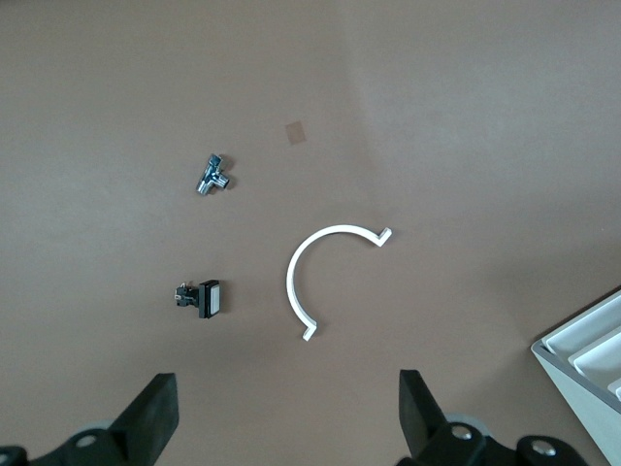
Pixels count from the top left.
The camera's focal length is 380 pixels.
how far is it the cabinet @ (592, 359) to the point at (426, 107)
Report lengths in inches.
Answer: Roughly 15.2 inches
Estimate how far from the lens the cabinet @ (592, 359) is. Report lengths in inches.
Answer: Roughly 18.2 inches
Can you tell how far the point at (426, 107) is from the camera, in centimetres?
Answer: Roughly 52.3 centimetres
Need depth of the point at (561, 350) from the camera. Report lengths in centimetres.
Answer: Roughly 52.4 centimetres
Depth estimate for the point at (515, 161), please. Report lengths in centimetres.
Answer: Roughly 52.5 centimetres
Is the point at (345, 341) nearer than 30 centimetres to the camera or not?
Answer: No
